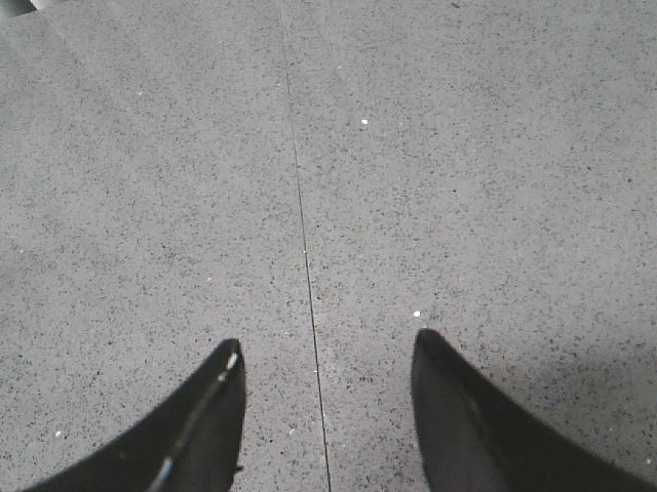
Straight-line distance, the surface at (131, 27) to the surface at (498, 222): four hundred sixty-one millimetres.
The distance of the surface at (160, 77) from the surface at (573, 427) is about four hundred seventy-four millimetres.
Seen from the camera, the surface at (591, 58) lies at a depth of four hundred sixteen millimetres.
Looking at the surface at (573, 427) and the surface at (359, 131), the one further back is the surface at (359, 131).
